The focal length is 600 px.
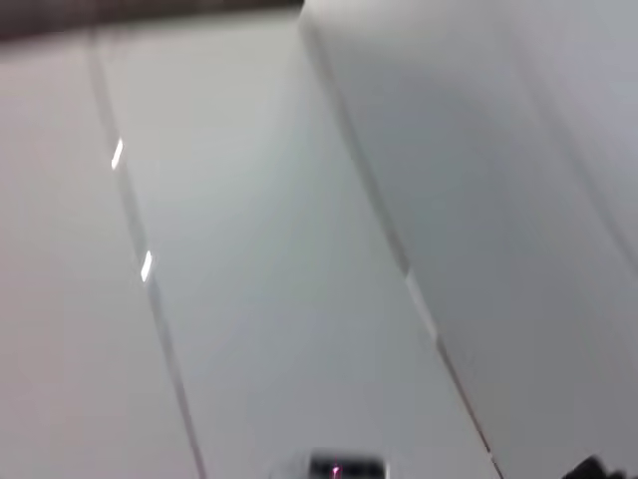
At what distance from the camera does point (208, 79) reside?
1048mm

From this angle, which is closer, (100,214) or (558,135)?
(558,135)

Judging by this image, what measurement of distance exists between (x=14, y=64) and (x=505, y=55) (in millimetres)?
771

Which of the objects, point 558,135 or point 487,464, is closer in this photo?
point 558,135

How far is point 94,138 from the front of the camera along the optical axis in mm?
970

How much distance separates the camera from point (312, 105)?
3.497 feet

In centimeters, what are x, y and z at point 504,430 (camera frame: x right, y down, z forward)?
(25.3, 26.8, 85.9)

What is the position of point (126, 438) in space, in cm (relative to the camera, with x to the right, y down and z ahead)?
(-26.6, 26.3, 81.2)

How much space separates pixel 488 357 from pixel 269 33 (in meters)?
0.684

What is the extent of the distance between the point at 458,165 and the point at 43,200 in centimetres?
61.6

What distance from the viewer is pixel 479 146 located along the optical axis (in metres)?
0.803

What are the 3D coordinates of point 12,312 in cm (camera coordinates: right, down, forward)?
(-43.5, 10.0, 84.7)

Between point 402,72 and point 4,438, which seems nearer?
point 4,438

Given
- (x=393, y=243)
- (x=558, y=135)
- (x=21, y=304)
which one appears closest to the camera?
(x=558, y=135)

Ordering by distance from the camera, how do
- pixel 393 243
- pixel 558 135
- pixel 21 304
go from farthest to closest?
pixel 393 243, pixel 21 304, pixel 558 135

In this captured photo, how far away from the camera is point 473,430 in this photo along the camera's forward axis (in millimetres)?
903

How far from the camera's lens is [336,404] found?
2.884ft

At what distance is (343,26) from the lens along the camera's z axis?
1.057 m

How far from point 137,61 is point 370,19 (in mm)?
400

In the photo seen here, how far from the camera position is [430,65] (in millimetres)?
867

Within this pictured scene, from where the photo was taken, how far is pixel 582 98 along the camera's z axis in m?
0.654

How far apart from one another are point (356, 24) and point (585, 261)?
56.6cm

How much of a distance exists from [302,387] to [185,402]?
0.165m
